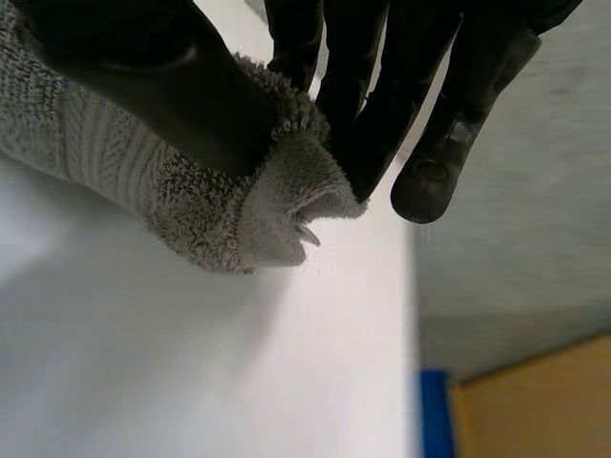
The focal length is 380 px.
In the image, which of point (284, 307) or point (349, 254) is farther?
point (349, 254)

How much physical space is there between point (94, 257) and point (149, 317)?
3.8 cm

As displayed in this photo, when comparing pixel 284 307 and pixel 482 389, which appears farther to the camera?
pixel 482 389

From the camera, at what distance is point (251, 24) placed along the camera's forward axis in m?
0.54

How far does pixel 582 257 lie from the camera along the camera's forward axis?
700mm

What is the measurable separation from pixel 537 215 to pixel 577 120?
0.17 m

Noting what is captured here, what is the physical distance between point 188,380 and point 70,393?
0.174 feet

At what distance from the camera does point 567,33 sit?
0.52 metres

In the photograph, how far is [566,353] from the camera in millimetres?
806

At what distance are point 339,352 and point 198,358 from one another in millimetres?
120

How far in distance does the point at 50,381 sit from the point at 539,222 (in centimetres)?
75.8

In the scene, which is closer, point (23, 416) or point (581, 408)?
point (23, 416)

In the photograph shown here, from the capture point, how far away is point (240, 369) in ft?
0.69

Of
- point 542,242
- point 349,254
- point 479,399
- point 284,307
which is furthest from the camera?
point 479,399

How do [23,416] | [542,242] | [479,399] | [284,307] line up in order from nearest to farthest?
1. [23,416]
2. [284,307]
3. [542,242]
4. [479,399]

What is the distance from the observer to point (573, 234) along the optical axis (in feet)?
2.23

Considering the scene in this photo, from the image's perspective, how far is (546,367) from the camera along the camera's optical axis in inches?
32.23

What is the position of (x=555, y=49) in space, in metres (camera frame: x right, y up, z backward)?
(0.362, 0.253, -0.532)

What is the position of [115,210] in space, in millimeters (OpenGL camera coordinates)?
(-95, 8, -192)

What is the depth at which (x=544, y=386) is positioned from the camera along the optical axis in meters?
0.80

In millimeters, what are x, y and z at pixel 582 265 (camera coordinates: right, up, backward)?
(535, -76, -710)

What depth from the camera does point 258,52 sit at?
50.3 cm

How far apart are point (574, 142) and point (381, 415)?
560mm
